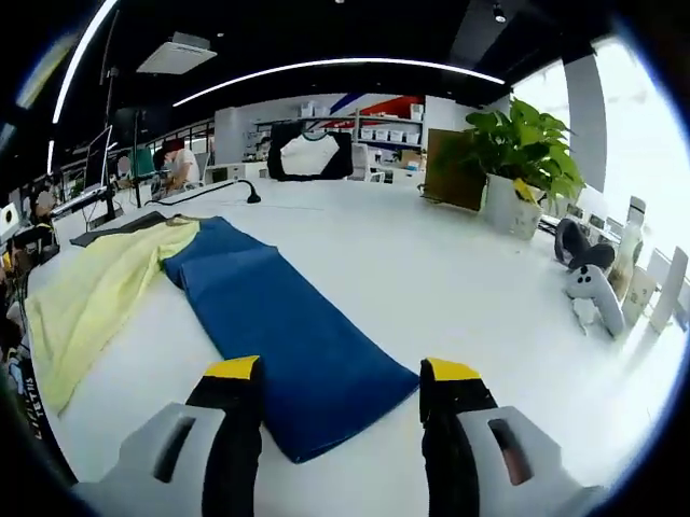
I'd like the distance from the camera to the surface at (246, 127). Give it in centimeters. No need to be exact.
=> 501 centimeters from the camera.
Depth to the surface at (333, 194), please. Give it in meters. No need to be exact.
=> Around 0.67 meters.
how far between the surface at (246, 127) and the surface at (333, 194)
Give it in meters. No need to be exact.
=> Roughly 6.03 meters in a straight line.
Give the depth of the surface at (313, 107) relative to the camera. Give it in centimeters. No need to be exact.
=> The camera is 456 centimeters from the surface at (313, 107).
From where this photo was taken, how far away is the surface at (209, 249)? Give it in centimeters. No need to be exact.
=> I'd estimate 27 centimeters.
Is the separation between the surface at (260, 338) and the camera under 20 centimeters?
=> yes
